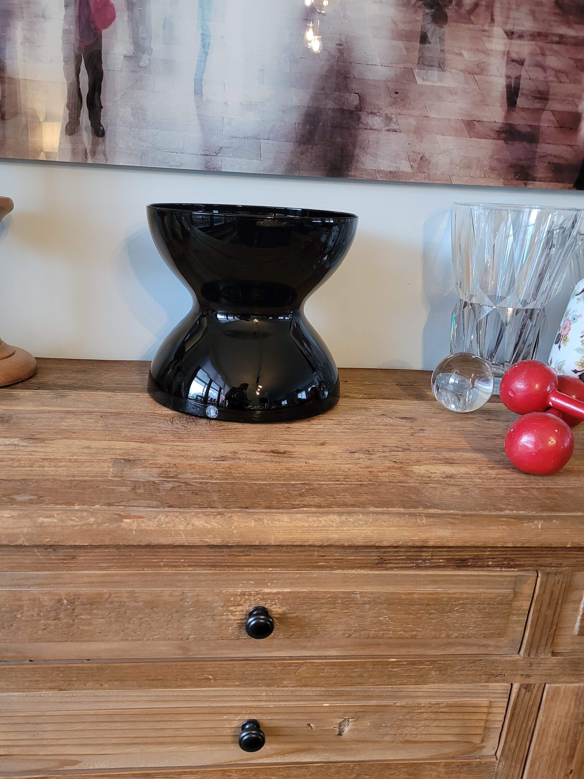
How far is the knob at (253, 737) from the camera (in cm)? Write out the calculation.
Endpoints: (251, 719), (251, 752)
Real span ≈ 3.3 cm
Span in pixels = 752 − 719 = 33 px
Focal length ≈ 650 px
Depth = focal length × real span / span in pixels = 650 × 3.3 / 33 = 65.0 cm
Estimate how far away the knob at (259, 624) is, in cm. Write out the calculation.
Endpoints: (259, 606), (259, 639)
Real span ≈ 3.1 cm
Span in pixels = 639 − 606 = 33 px
Depth = focal length × real span / span in pixels = 650 × 3.1 / 33 = 61.1 cm
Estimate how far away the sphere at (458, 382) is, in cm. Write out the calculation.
Endpoints: (431, 381), (493, 381)
Real span ≈ 8.5 cm
Span in pixels = 493 − 431 = 62 px
Depth = focal length × real span / span in pixels = 650 × 8.5 / 62 = 89.1 cm
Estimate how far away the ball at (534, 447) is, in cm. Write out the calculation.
Endpoints: (504, 444), (574, 444)
Real span ≈ 7.4 cm
Span in pixels = 574 − 504 = 70 px
Depth = focal length × real span / span in pixels = 650 × 7.4 / 70 = 68.7 cm
